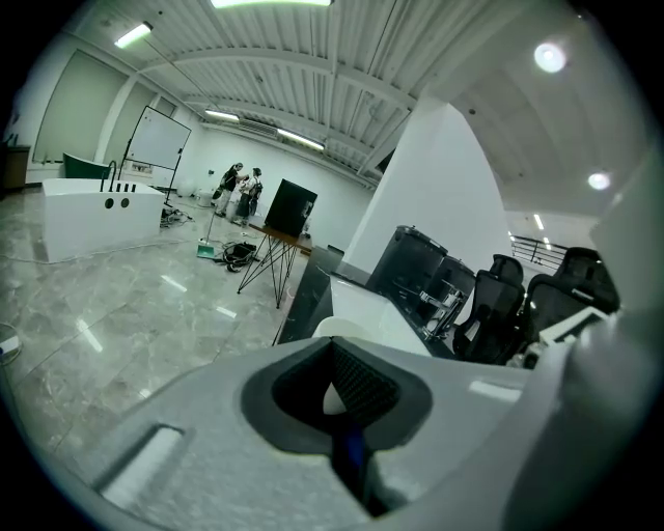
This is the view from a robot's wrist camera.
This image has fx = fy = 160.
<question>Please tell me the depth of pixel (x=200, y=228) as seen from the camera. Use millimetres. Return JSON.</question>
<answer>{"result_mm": 2418}</answer>
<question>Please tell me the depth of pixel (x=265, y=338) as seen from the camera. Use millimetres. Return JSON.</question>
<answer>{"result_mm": 1192}</answer>
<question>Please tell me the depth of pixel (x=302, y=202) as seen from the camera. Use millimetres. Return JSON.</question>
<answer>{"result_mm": 1501}</answer>
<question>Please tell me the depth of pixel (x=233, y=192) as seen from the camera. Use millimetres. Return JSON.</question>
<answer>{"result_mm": 3648}</answer>
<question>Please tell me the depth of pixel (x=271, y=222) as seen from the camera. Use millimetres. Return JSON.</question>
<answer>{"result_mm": 1511}</answer>
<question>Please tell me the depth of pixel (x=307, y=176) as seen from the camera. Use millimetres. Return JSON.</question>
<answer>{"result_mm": 4110}</answer>
